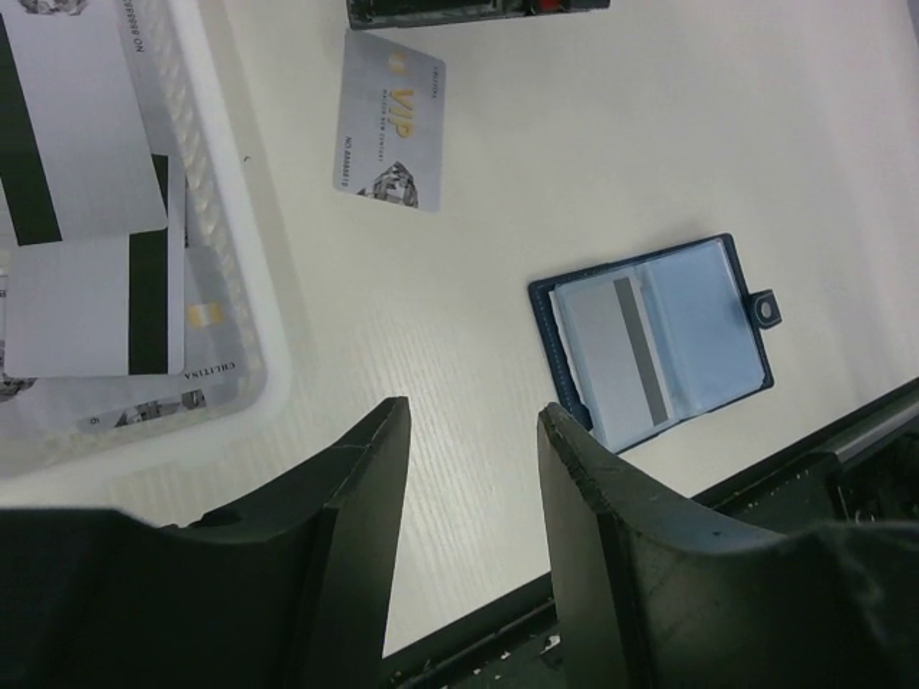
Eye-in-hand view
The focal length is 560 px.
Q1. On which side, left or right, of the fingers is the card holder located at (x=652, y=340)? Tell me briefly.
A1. That's right.

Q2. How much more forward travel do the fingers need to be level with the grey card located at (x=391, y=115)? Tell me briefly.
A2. Looks like 18 cm.

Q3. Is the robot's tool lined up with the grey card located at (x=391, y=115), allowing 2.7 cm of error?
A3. no

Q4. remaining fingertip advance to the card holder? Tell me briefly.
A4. 13 cm more.

